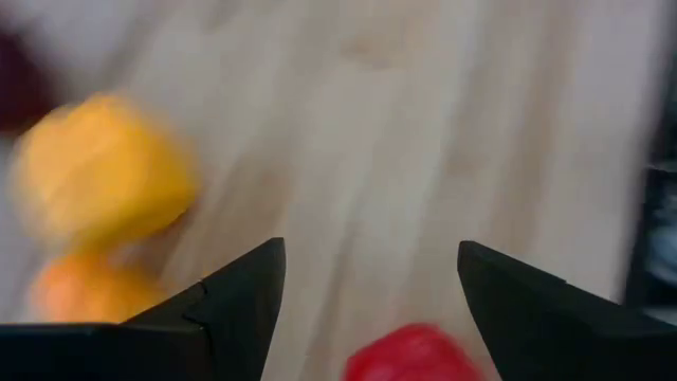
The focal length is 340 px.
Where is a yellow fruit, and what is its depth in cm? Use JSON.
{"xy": [104, 179], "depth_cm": 16.3}
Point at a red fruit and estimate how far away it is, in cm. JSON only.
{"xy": [417, 355], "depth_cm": 17.0}
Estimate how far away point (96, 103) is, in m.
0.18
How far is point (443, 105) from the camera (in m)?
0.25
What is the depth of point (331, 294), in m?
0.22
